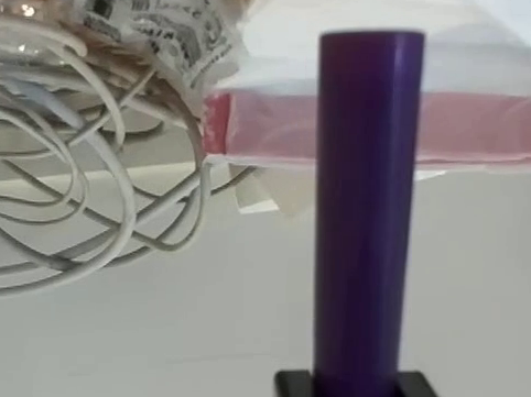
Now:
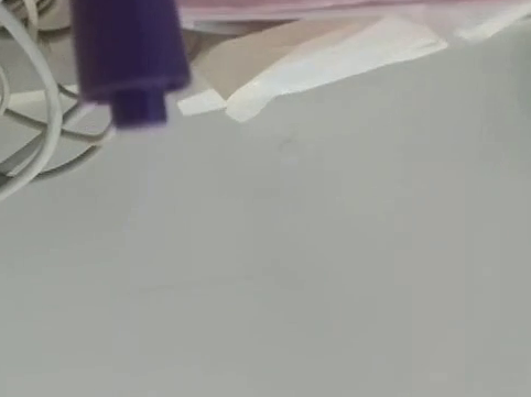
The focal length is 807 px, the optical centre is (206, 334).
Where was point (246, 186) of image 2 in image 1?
[288, 270]
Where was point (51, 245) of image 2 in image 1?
[101, 317]
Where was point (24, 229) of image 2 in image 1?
[77, 300]
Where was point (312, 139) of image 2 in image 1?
hidden
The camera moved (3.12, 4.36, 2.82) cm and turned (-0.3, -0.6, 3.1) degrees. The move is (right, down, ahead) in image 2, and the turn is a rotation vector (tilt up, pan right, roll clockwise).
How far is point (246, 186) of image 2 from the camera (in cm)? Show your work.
Same point in image 1: (288, 270)
Lens distortion: small
Without the rotation = (288, 270) rotated by (0.3, 0.6, -3.1) degrees = (293, 261)
Parallax in y = 261 − 186 = 75 px
Pixels from centre = 261 − 334 = -73 px
Depth = (focal length × move down − pixels from centre × move ahead) ÷ parallax = (807 × 4.36 − (-73) × 2.82) ÷ 75 = (3518.52 − (-205.86)) ÷ 75 = 3724.38 ÷ 75 = 49.7 cm
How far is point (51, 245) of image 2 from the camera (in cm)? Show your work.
Same point in image 1: (101, 317)
Lens distortion: small
Without the rotation = (101, 317) rotated by (0.3, 0.6, -3.1) degrees = (109, 318)
Parallax in y = 318 − 245 = 73 px
Pixels from centre = 318 − 334 = -16 px
Depth = (focal length × move down − pixels from centre × move ahead) ÷ parallax = (807 × 4.36 − (-16) × 2.82) ÷ 73 = (3518.52 − (-45.12)) ÷ 73 = 3563.64 ÷ 73 = 48.8 cm
